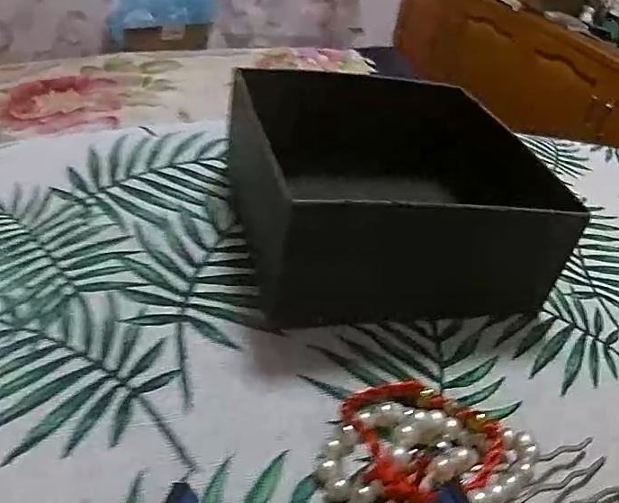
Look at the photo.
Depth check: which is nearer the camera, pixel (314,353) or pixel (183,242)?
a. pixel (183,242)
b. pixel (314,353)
b

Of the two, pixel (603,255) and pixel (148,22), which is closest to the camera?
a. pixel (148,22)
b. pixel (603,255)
b

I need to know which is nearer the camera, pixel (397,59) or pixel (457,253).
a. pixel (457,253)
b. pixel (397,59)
a

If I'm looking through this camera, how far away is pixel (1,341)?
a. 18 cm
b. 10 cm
a

